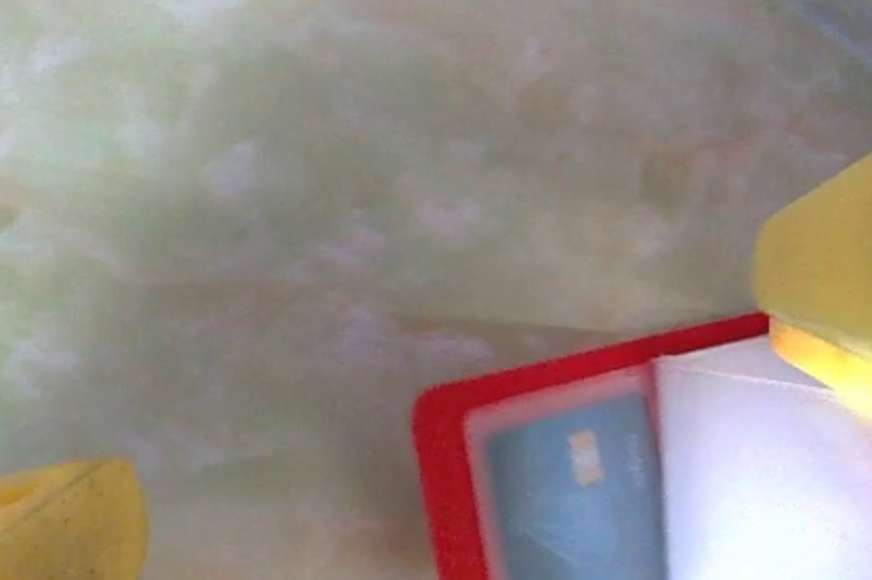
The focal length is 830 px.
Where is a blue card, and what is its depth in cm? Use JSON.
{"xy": [572, 478], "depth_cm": 18.7}
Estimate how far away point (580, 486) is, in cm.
18.6
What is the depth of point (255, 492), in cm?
16.7
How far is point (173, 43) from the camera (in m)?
0.184
